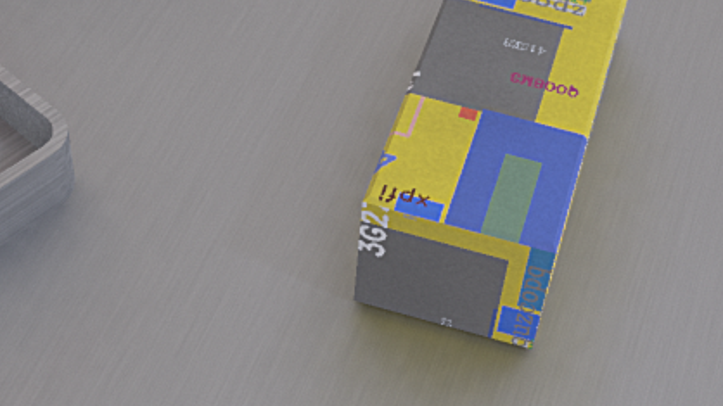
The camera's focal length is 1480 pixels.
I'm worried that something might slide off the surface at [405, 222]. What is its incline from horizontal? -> approximately 89 degrees
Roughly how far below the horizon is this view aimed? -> approximately 50 degrees
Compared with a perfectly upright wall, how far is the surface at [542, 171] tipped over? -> approximately 90 degrees
